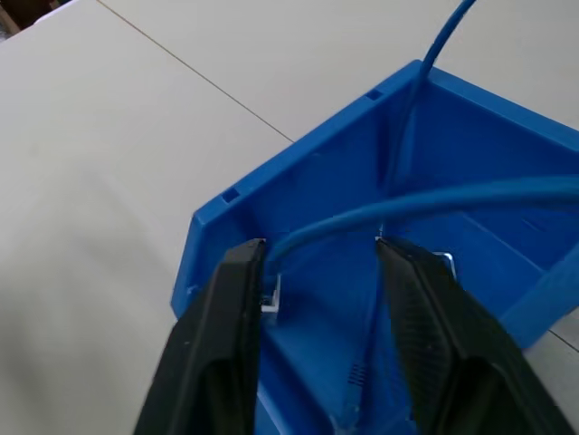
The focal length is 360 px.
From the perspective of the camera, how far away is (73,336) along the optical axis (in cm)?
23.8

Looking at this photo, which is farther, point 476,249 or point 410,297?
point 476,249

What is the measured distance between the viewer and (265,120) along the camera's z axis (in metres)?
0.32

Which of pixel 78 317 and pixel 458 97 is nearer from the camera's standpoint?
pixel 458 97

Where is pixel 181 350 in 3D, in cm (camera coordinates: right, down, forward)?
(-1.8, 2.2, 6.1)

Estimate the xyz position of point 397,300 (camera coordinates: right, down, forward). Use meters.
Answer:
(0.025, 0.018, 0.080)

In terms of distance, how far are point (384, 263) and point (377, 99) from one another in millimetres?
113

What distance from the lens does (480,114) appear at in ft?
0.54

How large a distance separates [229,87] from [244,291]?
32.1 centimetres

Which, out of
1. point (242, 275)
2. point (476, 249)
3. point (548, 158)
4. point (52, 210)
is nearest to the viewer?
point (242, 275)

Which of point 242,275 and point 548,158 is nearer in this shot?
point 242,275

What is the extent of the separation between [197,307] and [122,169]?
0.951 feet

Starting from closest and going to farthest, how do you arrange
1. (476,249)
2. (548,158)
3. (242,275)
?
(242,275), (548,158), (476,249)

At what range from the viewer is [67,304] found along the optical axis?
253 millimetres

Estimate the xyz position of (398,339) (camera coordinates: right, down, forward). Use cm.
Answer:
(2.5, 2.7, 8.0)

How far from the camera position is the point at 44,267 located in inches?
10.92

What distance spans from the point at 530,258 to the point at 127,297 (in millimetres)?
252

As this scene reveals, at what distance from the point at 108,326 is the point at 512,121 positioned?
0.848ft

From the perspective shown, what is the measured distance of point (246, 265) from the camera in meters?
0.08

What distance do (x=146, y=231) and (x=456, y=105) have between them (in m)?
0.23

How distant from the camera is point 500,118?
0.515 ft

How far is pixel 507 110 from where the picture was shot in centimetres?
15.6

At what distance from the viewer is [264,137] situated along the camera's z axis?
305 millimetres
